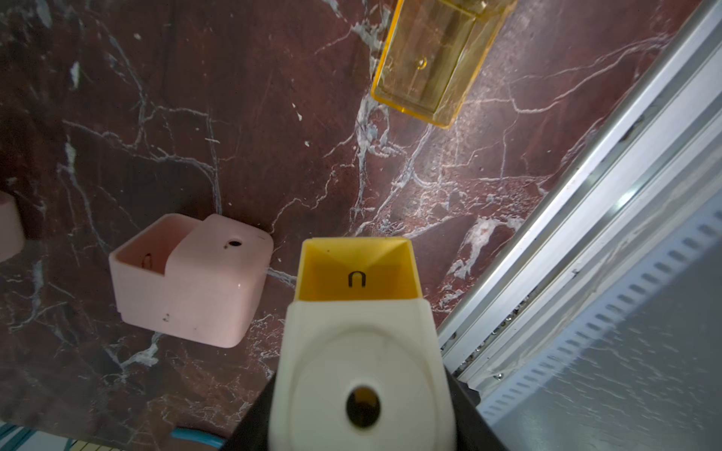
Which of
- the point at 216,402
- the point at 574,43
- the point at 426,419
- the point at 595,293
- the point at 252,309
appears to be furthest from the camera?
the point at 216,402

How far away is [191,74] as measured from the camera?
5.74 inches

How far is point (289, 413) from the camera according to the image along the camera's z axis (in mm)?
62

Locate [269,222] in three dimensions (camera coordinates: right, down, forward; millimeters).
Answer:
(-68, -1, 188)

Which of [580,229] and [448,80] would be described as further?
[580,229]

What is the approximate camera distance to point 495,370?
0.25 meters

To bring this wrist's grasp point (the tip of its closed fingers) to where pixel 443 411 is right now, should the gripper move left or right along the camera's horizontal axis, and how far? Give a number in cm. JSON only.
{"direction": "right", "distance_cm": 2.1}

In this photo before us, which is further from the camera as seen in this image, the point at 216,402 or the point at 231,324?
the point at 216,402

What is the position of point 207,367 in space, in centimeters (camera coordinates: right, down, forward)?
(-16.2, 14.2, 26.7)

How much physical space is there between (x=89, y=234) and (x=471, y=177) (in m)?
0.29

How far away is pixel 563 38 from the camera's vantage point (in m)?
0.13

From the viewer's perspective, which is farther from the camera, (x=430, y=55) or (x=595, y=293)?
(x=595, y=293)

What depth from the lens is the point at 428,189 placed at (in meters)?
0.17

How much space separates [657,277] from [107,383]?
1.776 ft

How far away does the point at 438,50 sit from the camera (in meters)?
0.14

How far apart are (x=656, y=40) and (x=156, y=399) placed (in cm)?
51.6

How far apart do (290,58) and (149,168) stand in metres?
0.12

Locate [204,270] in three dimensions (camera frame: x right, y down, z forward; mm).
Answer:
(-88, 25, 142)

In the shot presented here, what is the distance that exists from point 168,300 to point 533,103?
9.47 inches

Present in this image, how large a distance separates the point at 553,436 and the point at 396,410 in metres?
0.37

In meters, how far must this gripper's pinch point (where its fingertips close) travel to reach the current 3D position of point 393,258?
0.04

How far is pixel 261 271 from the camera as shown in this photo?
164 millimetres

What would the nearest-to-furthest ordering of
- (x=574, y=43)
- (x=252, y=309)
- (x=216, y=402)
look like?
(x=574, y=43) → (x=252, y=309) → (x=216, y=402)

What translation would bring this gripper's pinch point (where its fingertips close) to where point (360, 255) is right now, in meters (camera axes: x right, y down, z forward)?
(0.000, -0.037, 0.019)

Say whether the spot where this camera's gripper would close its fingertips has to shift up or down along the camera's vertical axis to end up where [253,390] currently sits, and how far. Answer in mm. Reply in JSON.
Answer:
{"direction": "down", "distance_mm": 125}

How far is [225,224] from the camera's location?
0.17 m

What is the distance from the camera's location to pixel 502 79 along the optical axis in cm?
14.3
